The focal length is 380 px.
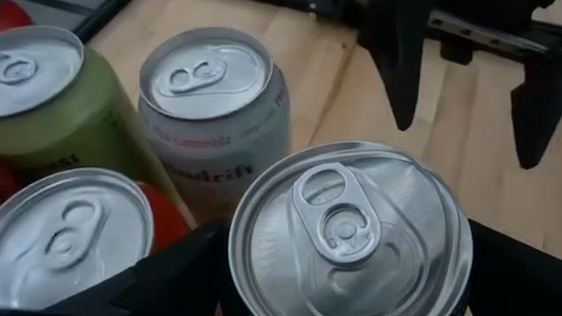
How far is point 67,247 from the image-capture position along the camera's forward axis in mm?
113

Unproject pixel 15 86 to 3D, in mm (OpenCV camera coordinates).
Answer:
(-107, -29, 159)

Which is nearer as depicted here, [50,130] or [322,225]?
[322,225]

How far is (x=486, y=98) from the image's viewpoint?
19.13 inches

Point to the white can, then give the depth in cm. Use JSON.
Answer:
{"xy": [217, 112], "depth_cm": 14.3}

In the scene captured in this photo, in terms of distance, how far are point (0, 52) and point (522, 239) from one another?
0.444 m

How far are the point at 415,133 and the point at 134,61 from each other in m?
0.406

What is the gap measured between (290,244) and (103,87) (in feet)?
0.409

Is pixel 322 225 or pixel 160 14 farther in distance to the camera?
pixel 160 14

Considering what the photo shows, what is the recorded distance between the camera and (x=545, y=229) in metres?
0.375

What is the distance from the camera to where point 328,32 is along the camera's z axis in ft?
1.893

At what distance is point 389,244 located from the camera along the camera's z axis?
8.4 cm

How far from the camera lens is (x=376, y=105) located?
1.601ft

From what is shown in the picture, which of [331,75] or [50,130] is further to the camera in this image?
[331,75]

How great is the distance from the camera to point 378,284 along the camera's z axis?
0.080 m

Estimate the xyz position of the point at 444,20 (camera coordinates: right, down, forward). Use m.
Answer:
(0.103, -0.087, 0.232)

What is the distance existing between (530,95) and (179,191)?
0.215 meters

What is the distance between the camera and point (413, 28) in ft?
0.678
